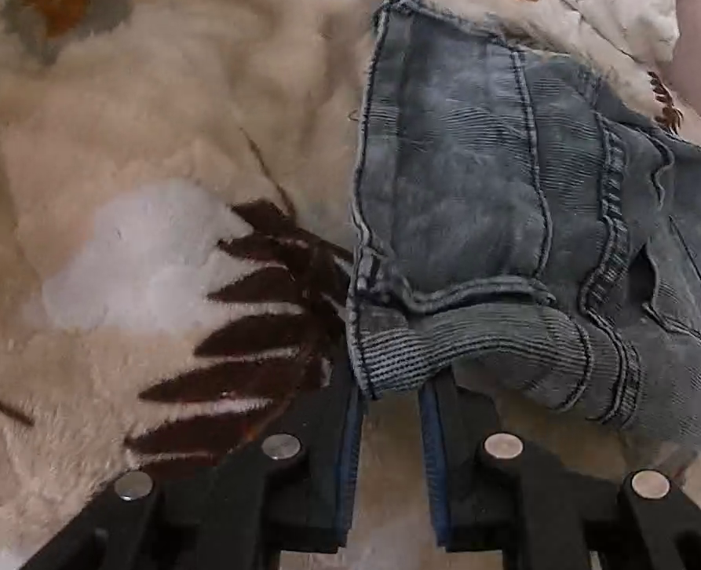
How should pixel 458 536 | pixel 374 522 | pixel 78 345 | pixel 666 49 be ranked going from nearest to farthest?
pixel 458 536
pixel 78 345
pixel 374 522
pixel 666 49

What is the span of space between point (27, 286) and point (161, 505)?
0.234 ft

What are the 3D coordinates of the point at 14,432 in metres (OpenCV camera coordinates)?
(-0.081, 0.038, 0.092)

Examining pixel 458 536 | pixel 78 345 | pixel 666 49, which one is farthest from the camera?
pixel 666 49

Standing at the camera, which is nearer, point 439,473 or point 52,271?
point 439,473

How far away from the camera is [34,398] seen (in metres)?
0.10

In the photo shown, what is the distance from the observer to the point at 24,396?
9.6cm

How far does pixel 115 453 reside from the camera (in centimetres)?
10.3

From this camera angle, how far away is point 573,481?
0.07 m

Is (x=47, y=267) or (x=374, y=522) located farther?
(x=374, y=522)

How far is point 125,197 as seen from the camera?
0.386 ft

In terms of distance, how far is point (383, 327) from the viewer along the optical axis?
11.7 centimetres

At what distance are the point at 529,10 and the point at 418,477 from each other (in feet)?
1.21

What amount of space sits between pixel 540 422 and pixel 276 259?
0.11 metres

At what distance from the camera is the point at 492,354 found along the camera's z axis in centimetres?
12.3

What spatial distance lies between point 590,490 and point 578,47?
0.41 metres

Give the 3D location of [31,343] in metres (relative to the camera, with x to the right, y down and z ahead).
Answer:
(-0.079, 0.017, 0.101)

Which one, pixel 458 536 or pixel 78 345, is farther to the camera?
pixel 78 345

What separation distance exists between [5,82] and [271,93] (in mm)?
97

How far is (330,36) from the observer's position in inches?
7.52

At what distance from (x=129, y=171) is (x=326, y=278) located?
0.07 meters

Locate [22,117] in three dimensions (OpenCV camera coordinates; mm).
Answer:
(-99, -45, 112)

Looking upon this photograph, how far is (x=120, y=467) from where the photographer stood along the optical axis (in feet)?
0.34
